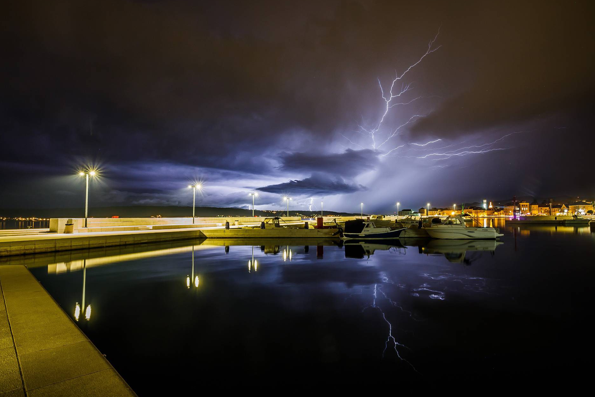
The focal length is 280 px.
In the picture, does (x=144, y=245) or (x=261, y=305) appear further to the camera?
(x=144, y=245)

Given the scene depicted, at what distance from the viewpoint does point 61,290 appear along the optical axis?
11500 millimetres

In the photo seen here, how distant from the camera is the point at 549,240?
114 feet

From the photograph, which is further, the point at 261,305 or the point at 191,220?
the point at 191,220

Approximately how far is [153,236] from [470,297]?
87.6ft

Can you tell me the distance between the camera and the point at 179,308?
9.41 metres

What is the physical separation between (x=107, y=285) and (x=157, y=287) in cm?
238

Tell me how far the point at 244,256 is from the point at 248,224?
31.4 meters

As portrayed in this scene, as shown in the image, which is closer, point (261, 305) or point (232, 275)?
point (261, 305)

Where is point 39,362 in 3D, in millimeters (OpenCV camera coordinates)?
(-3993, 2534, 4422)

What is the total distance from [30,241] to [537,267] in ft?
108

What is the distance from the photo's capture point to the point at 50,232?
96.0 feet

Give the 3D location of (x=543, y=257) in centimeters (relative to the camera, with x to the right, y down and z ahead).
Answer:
(1901, 460, 2170)

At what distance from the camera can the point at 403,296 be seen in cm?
1095

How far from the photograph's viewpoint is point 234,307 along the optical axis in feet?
31.6

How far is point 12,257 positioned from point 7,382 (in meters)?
19.7

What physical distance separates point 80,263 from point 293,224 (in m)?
48.9

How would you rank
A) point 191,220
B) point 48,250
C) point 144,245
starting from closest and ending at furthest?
point 48,250
point 144,245
point 191,220

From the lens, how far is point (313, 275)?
1487 centimetres

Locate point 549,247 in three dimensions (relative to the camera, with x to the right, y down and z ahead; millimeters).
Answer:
(25859, 4980, 28773)

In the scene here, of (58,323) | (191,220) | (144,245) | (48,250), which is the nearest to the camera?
(58,323)

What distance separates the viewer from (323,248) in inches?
1083

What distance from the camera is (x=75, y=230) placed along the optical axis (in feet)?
95.2
